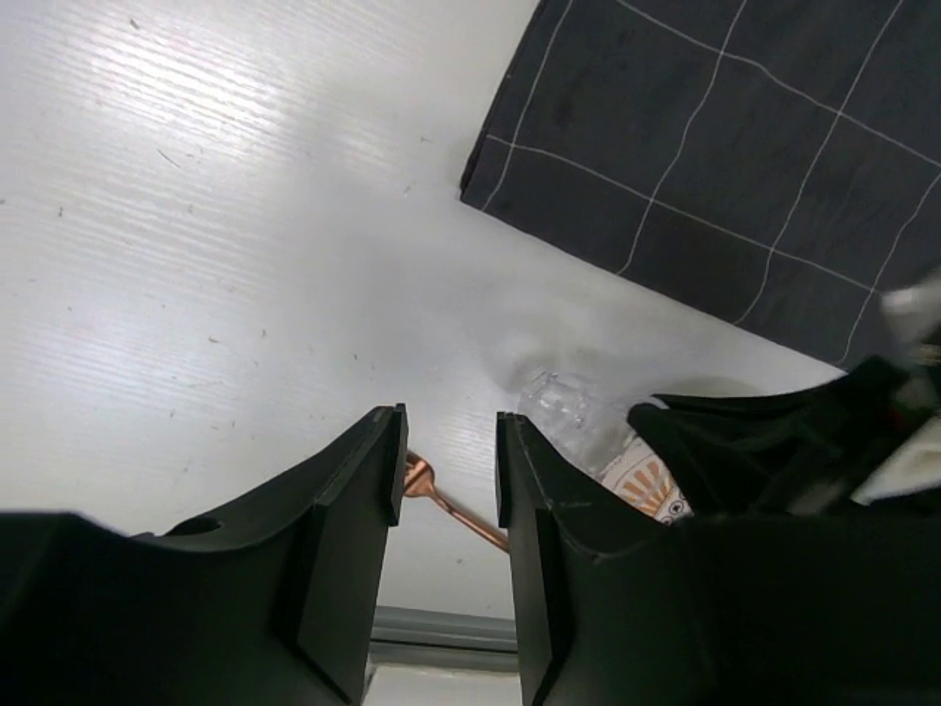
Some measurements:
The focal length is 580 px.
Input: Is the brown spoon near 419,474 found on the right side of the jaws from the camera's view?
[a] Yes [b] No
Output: b
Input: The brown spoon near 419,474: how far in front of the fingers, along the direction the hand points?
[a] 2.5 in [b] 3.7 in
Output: b
